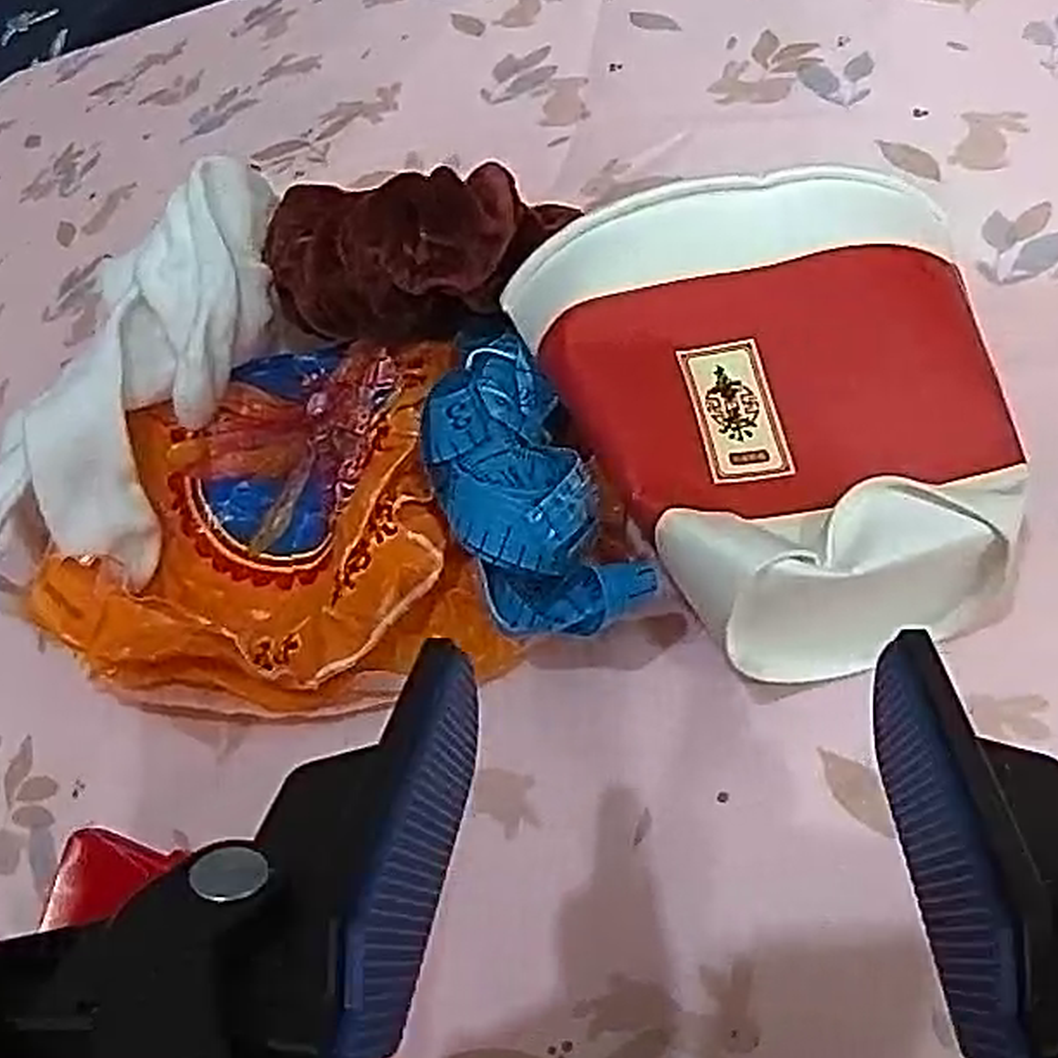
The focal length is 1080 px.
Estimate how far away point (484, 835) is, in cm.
17.7
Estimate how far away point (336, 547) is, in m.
0.20
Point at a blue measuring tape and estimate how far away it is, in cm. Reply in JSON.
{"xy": [519, 500], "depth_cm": 17.0}
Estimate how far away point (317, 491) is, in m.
0.23
